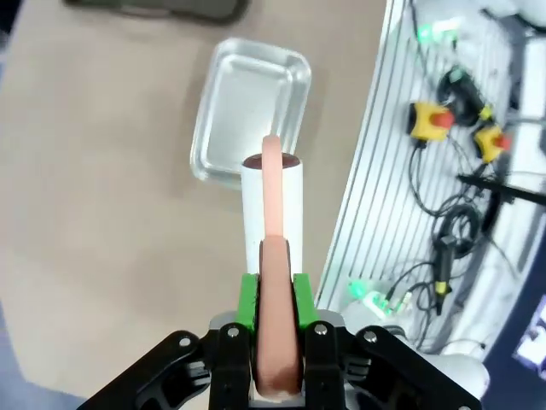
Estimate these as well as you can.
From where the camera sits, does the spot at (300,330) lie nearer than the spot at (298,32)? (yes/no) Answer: Yes.
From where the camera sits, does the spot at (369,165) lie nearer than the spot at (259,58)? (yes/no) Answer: No.
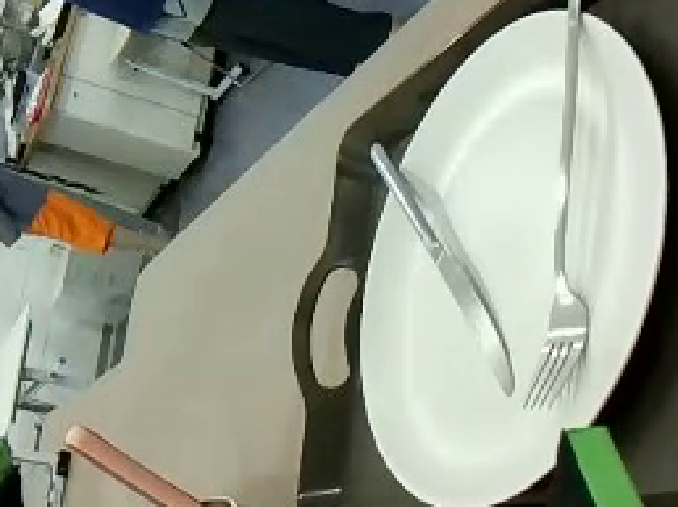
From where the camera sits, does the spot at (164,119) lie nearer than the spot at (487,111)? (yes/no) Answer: No.
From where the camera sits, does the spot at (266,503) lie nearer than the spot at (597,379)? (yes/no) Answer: No.
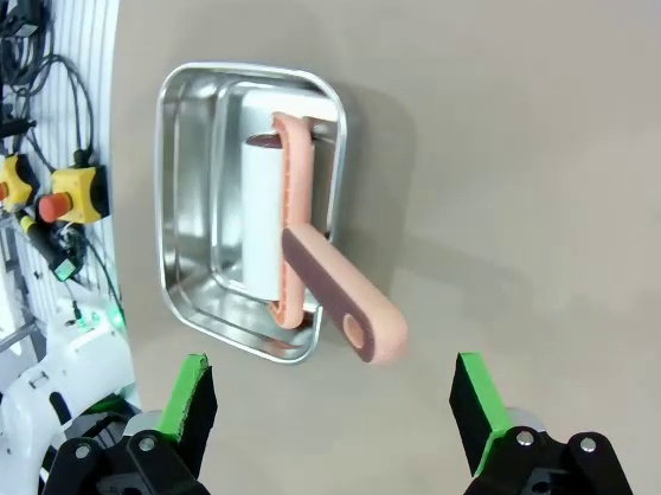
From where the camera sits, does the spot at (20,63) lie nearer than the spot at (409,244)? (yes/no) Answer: No.
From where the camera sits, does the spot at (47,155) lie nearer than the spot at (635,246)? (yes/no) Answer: No.
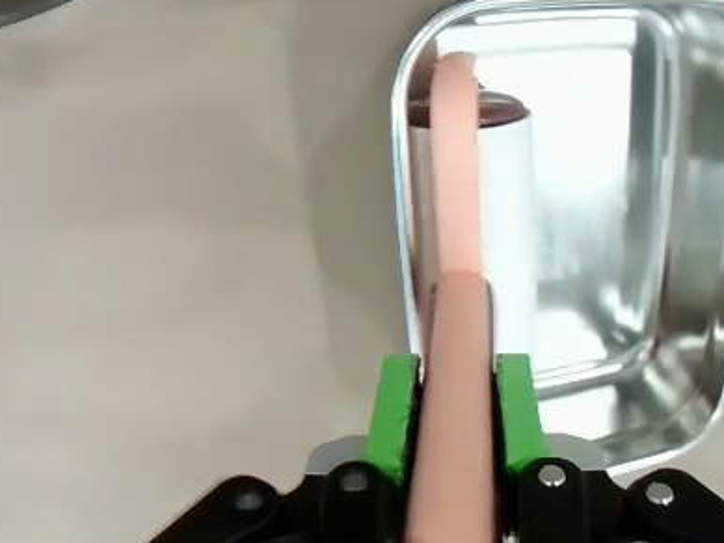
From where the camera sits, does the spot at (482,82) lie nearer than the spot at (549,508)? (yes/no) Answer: No.
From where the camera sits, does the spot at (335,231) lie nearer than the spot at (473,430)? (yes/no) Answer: No.
